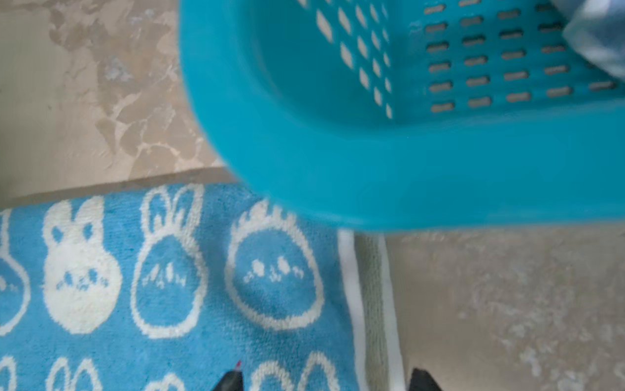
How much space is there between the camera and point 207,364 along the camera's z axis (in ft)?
0.500

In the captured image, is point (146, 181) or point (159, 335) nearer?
point (159, 335)

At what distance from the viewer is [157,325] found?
0.530 feet

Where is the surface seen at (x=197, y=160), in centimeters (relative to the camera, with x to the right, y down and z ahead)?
(-6.2, -1.7, 18.3)

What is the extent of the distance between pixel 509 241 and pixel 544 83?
6.2 centimetres

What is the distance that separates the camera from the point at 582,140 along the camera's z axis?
3.7cm

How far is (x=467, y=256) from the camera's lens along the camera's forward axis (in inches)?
5.30

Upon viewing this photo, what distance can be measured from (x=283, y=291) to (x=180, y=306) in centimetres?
5.2

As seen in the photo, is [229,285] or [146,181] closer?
[229,285]

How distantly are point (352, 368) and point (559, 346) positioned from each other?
80 mm

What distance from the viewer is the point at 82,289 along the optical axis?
0.594 ft

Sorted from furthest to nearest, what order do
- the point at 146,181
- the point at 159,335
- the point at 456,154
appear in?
the point at 146,181
the point at 159,335
the point at 456,154

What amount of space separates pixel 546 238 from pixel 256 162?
0.130 m

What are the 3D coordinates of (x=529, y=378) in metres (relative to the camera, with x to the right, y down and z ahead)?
(0.082, 0.065, 0.121)

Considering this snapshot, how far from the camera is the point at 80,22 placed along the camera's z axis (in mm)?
224

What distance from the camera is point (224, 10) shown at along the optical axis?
5.6 centimetres

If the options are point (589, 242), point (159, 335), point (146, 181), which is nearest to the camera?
point (589, 242)

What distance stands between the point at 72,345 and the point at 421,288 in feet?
0.590

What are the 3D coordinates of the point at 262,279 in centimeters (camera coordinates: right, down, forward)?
(-2.2, 3.5, 14.9)

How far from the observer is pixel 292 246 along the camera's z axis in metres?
0.146

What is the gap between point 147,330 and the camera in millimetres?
163

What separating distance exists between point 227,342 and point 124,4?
201 mm

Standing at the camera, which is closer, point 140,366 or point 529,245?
point 529,245
